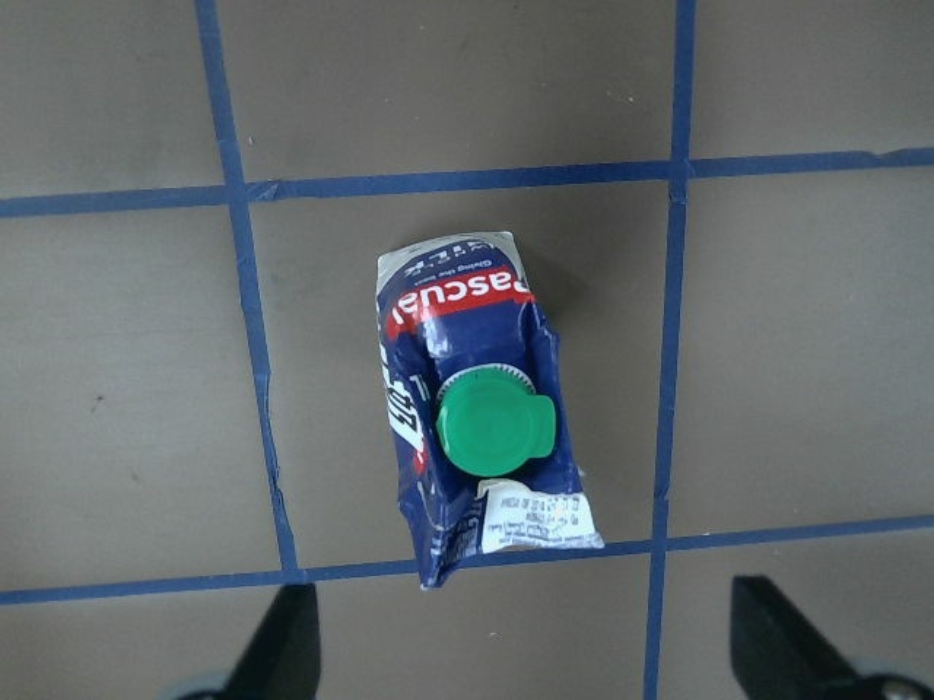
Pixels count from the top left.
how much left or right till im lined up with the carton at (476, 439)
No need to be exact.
1 centimetre left
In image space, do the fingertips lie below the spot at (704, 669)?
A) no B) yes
A
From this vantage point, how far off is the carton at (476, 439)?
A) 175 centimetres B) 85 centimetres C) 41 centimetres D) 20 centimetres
D
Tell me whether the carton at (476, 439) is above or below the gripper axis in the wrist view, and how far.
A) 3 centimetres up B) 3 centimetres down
A
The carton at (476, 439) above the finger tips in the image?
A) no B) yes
B
